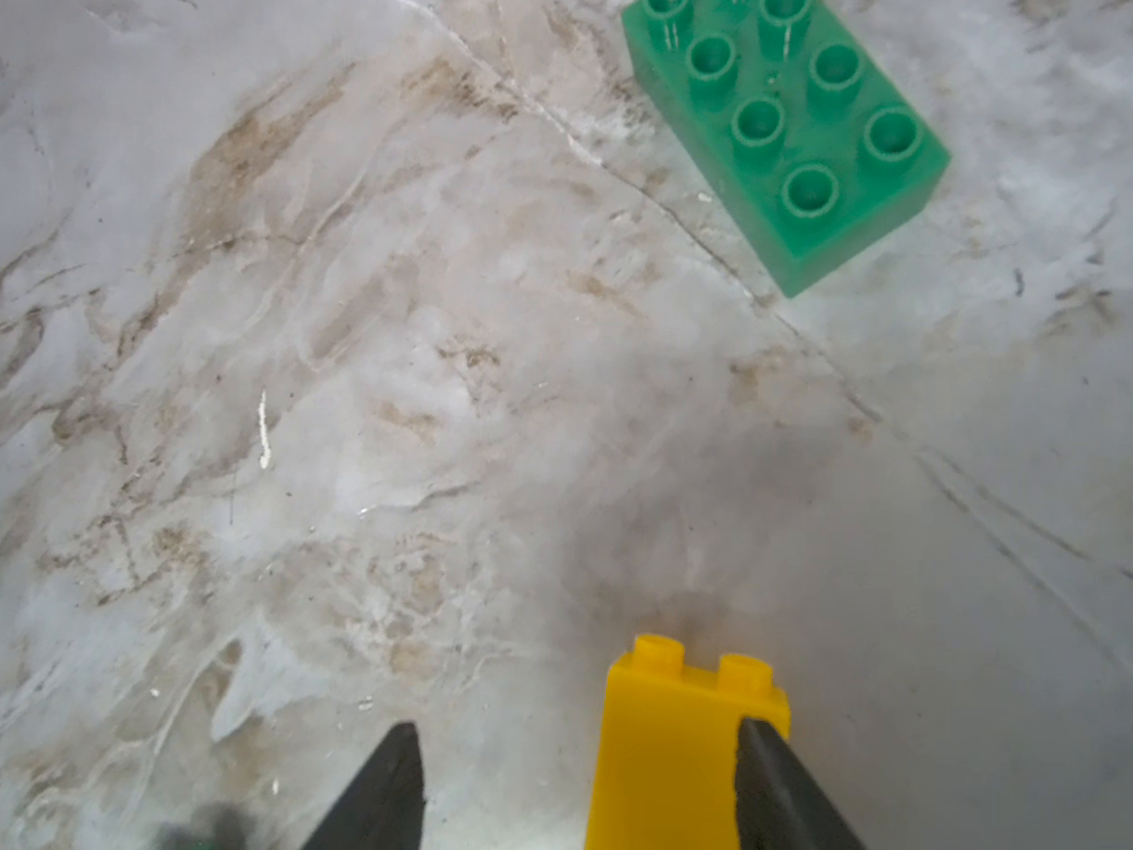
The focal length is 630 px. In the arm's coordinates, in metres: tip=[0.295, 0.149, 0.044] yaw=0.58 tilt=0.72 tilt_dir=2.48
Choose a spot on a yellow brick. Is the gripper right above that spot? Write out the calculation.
Yellow brick: pixel (667, 792)
Where the gripper would land: (610, 728)
Gap right in the picture ≈ 0.010 m
Gap up in the picture ≈ -0.009 m
Picture right, in the arm's axes = (cos(yaw), sin(yaw)) = (cos(0.58), sin(0.58)) = (0.836, 0.548)
Picture up, in the arm's axes = (-sin(yaw), cos(yaw)) = (-0.548, 0.836)
Move = gap right × picture right + gap up × picture up = 0.010 × (0.836, 0.548) + (-0.009) × (-0.548, 0.836) = (0.013, -0.002) m
Goal = tip + move = (0.295, 0.149) + (0.013, -0.002) = (0.308, 0.147) m
Length of the move = √(0.013² + (-0.002)²) = 0.013 m
Lined up (within 0.02 m)? 0.013 < 0.02, so yes
